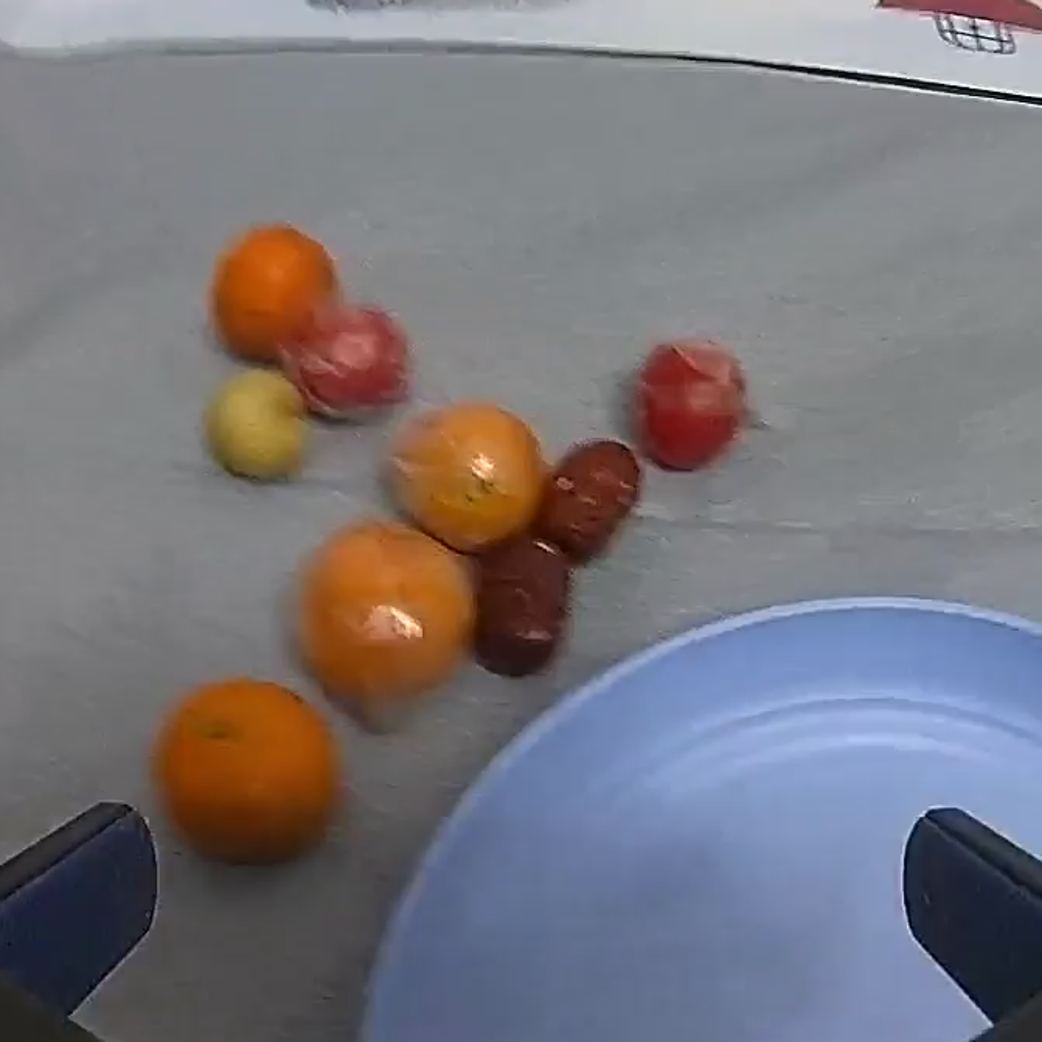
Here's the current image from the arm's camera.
Operator: Which way, rightward or leftward in the camera's view, must the red fruit at x=688, y=401 be slid to knock into the orange at x=274, y=274?
Robot: leftward
Operator: If you cut the photo vertically between the orange at x=274, y=274 and the red fruit at x=688, y=401, would the red fruit at x=688, y=401 be on the right-hand piece?
Robot: yes
